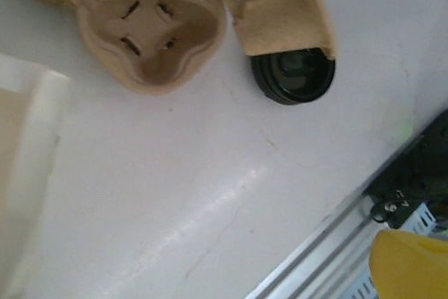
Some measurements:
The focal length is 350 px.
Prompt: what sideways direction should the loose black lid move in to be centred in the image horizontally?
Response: Left

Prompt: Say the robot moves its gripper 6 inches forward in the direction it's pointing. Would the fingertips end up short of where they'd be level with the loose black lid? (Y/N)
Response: Y

